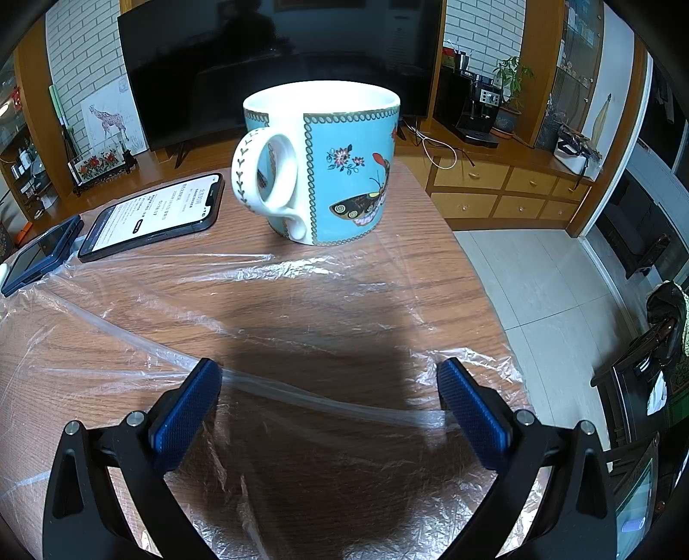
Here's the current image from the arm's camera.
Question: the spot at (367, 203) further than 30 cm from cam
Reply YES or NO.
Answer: NO

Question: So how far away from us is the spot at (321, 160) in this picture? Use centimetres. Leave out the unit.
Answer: 11.0

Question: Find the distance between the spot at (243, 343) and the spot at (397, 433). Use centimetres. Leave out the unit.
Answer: 8.2

